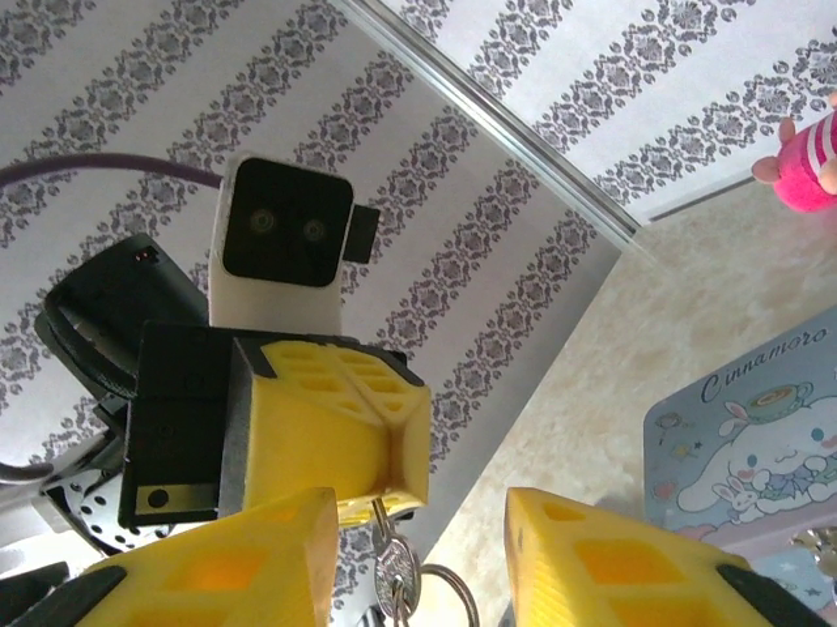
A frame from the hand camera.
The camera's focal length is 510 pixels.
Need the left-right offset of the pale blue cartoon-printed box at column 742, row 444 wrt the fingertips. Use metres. right by 0.181 m
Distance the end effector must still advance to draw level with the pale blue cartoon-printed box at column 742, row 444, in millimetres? 157 mm
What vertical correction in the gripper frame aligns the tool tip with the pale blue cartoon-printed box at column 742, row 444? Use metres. down by 0.120 m
